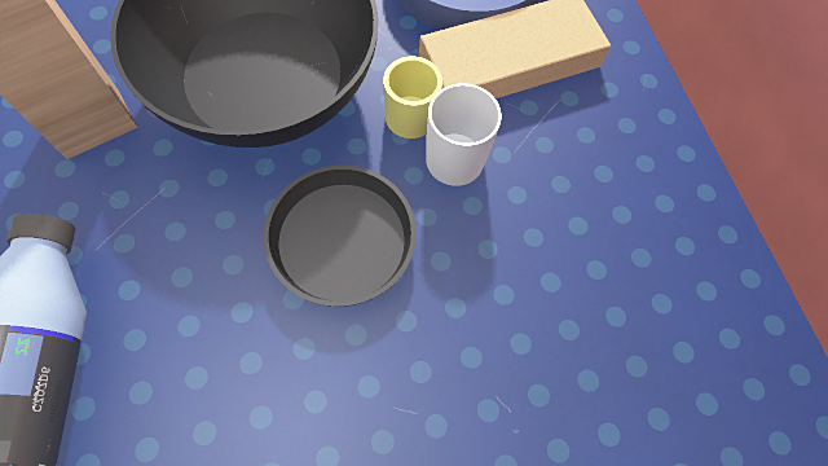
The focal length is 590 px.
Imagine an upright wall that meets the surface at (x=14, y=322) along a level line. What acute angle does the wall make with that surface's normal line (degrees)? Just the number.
27
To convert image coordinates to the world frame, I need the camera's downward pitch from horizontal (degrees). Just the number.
68
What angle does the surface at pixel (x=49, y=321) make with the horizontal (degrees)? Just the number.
56
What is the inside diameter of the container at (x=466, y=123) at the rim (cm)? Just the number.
4
